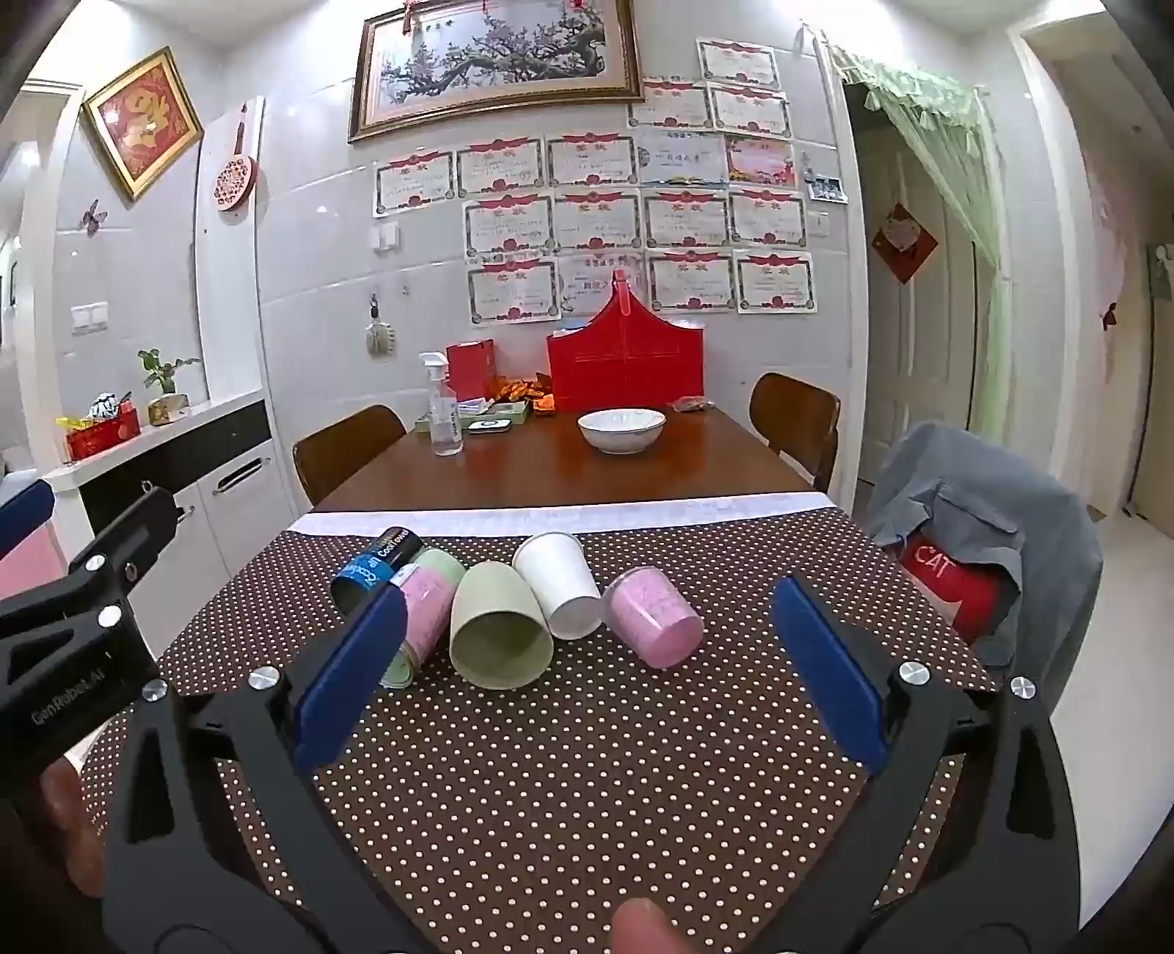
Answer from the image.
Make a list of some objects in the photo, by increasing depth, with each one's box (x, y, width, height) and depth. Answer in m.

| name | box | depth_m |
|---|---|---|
| pink cup | [602, 567, 102, 102] | 0.336 |
| green cup | [450, 561, 104, 130] | 0.354 |
| pink cup | [381, 564, 76, 125] | 0.361 |
| white paper cup | [512, 532, 90, 109] | 0.392 |
| black and blue can | [330, 527, 93, 89] | 0.400 |
| white bowl | [578, 409, 88, 46] | 0.807 |
| brown wooden chair | [293, 405, 113, 101] | 0.880 |
| clear spray bottle | [420, 352, 43, 104] | 0.917 |
| brown wooden chair | [749, 373, 92, 119] | 0.990 |
| red box | [547, 270, 157, 142] | 1.150 |
| red box | [446, 339, 51, 62] | 1.229 |

